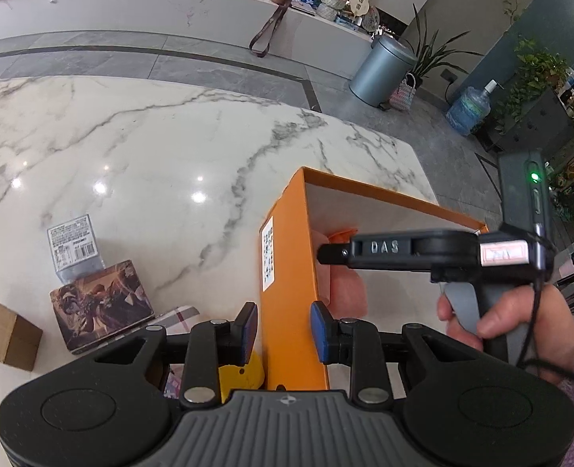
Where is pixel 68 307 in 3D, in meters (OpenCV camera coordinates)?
(-0.190, 0.063, 0.199)

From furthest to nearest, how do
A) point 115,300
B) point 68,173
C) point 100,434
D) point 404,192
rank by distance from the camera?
point 404,192, point 68,173, point 115,300, point 100,434

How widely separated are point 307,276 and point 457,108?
261.0 cm

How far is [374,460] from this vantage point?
0.040 metres

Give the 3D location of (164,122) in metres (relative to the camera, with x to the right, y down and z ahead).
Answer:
(-0.174, -0.159, 0.375)

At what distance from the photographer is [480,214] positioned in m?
1.538

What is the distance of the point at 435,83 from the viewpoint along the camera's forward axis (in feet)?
6.658

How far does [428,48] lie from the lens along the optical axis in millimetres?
1600

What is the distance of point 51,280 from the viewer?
0.220m

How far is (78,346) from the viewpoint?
18.8 cm

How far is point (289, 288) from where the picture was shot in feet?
0.763

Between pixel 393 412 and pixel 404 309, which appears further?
pixel 404 309

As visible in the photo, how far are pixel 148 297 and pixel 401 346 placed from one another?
242 mm

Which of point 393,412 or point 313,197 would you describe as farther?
point 313,197

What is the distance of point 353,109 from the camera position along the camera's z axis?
149.0 centimetres

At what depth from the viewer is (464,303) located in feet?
0.508

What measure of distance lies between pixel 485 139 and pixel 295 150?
2.789 m

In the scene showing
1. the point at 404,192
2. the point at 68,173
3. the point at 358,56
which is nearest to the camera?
the point at 68,173

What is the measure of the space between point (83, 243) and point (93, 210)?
3.21 inches

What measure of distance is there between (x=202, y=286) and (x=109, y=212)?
0.438 ft

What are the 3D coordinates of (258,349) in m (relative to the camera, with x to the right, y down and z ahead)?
(-0.028, 0.114, 0.275)

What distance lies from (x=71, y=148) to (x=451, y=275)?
16.60 inches

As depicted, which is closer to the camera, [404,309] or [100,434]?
[100,434]
